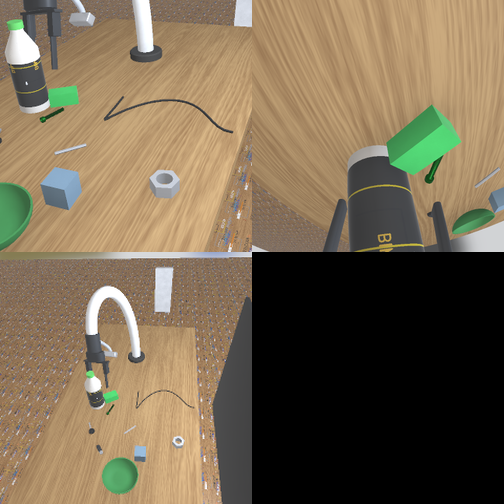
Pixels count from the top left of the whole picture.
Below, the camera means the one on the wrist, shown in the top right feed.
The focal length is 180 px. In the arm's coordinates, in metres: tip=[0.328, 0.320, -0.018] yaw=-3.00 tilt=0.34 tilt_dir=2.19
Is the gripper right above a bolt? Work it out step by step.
Bolt: pixel (430, 175)
Going straight down, the gripper lands at: (379, 140)
Gap right in the picture ≈ 0.064 m
Gap up in the picture ≈ -0.067 m
Picture right, in the arm's axes = (cos(yaw), sin(yaw)) = (cos(-3.00), sin(-3.00)) = (-0.990, -0.141)
Picture up, in the arm's axes = (-sin(yaw), cos(yaw)) = (0.141, -0.990)
Move = gap right × picture right + gap up × picture up = 0.064 × (-0.990, -0.141) + (-0.067) × (0.141, -0.990) = (-0.073, 0.057) m
Goal = tip + move = (0.328, 0.320) + (-0.073, 0.057) = (0.255, 0.377) m
Length of the move = √((-0.073)² + 0.057²) = 0.093 m
Lined up (within 0.02 m)? 0.093 ≥ 0.02, so no
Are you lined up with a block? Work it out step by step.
Block: pixel (422, 141)
Going straight down, the gripper lands at: (379, 140)
Gap right in the picture ≈ 0.035 m
Gap up in the picture ≈ 0.022 m
Picture right, in the arm's axes = (cos(yaw), sin(yaw)) = (cos(-3.00), sin(-3.00)) = (-0.990, -0.141)
Picture up, in the arm's axes = (-sin(yaw), cos(yaw)) = (0.141, -0.990)
Move = gap right × picture right + gap up × picture up = 0.035 × (-0.990, -0.141) + 0.022 × (0.141, -0.990) = (-0.032, -0.027) m
Goal = tip + move = (0.328, 0.320) + (-0.032, -0.027) = (0.296, 0.293) m
Length of the move = √((-0.032)² + (-0.027)²) = 0.042 m
Lined up (within 0.02 m)? 0.042 ≥ 0.02, so no
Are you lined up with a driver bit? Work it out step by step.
Driver bit: pixel (487, 177)
Going straight down, the gripper lands at: (379, 140)
Gap right in the picture ≈ 0.184 m
Gap up in the picture ≈ -0.114 m
Picture right, in the arm's axes = (cos(yaw), sin(yaw)) = (cos(-3.00), sin(-3.00)) = (-0.990, -0.141)
Picture up, in the arm's axes = (-sin(yaw), cos(yaw)) = (0.141, -0.990)
Move = gap right × picture right + gap up × picture up = 0.184 × (-0.990, -0.141) + (-0.114) × (0.141, -0.990) = (-0.198, 0.087) m
Goal = tip + move = (0.328, 0.320) + (-0.198, 0.087) = (0.130, 0.407) m
Length of the move = √((-0.198)² + 0.087²) = 0.216 m
Lined up (within 0.02 m)? 0.216 ≥ 0.02, so no
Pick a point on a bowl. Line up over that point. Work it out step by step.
Bowl: pixel (471, 217)
Going straight down, the gripper lands at: (379, 140)
Gap right in the picture ≈ 0.201 m
Gap up in the picture ≈ -0.257 m
Picture right, in the arm's axes = (cos(yaw), sin(yaw)) = (cos(-3.00), sin(-3.00)) = (-0.990, -0.141)
Picture up, in the arm's axes = (-sin(yaw), cos(yaw)) = (0.141, -0.990)
Move = gap right × picture right + gap up × picture up = 0.201 × (-0.990, -0.141) + (-0.257) × (0.141, -0.990) = (-0.235, 0.226) m
Goal = tip + move = (0.328, 0.320) + (-0.235, 0.226) = (0.093, 0.546) m
Length of the move = √((-0.235)² + 0.226²) = 0.326 m
Lined up before the move (within 0.02 m)? 0.326 ≥ 0.02, so no
